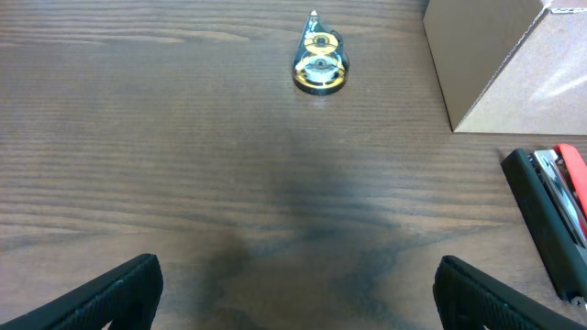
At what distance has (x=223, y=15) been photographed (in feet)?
0.97

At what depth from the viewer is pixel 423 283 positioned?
0.560ft

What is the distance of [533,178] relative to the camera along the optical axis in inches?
7.24

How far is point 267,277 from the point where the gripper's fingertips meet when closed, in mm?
87

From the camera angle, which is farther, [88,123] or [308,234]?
[88,123]

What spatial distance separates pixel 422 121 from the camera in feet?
0.75

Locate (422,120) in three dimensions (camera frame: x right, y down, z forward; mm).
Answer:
(97, -34, 228)

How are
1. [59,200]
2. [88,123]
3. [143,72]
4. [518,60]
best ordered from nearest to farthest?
[518,60] < [59,200] < [88,123] < [143,72]

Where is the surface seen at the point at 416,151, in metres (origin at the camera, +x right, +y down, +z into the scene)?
(0.087, -0.010, 0.214)

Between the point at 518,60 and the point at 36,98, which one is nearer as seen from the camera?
the point at 518,60

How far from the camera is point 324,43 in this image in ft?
0.83

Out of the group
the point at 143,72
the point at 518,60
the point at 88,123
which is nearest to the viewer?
the point at 518,60

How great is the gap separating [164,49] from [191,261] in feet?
0.65

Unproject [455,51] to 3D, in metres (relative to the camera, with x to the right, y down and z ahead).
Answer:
(0.118, -0.084, 0.219)

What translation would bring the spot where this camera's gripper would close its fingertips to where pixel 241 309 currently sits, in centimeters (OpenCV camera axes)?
(-3.0, 4.7, 7.1)

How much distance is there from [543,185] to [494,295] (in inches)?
6.32

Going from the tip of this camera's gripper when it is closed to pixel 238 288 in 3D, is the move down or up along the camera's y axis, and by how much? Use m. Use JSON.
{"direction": "down", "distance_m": 0.037}

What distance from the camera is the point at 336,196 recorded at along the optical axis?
19.8 centimetres

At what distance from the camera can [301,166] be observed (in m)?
0.21

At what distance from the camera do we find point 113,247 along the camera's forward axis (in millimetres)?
184

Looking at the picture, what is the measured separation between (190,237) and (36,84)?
206 millimetres

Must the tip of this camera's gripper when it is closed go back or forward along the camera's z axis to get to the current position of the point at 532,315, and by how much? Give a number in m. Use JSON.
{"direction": "back", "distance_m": 0.036}

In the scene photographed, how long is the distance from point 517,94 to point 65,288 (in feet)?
0.97

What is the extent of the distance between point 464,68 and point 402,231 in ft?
0.40

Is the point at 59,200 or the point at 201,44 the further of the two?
the point at 201,44

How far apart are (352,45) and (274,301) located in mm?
222

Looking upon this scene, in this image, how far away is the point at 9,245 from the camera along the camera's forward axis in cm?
18.6
